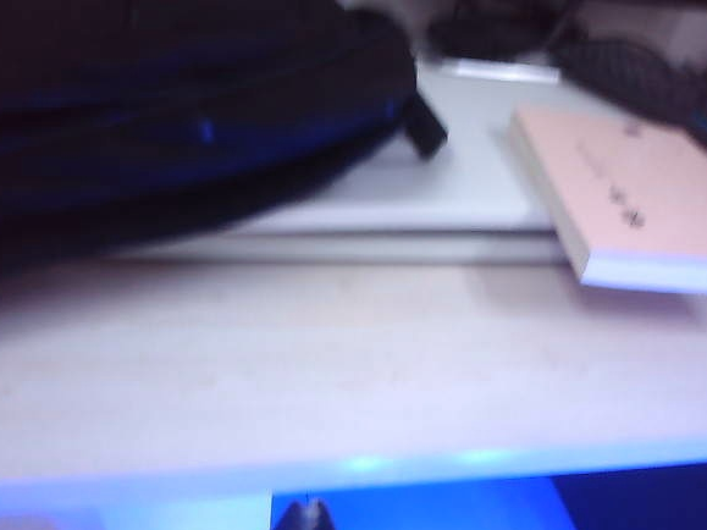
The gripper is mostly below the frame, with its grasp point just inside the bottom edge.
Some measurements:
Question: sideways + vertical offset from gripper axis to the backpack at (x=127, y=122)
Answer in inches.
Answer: left 4 in; up 1 in

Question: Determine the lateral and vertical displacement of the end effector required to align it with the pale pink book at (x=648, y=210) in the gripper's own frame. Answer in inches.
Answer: right 8 in; down 2 in

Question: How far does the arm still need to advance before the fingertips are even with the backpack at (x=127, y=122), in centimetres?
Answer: 19 cm

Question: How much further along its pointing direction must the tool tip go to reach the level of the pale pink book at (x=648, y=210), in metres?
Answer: 0.29 m

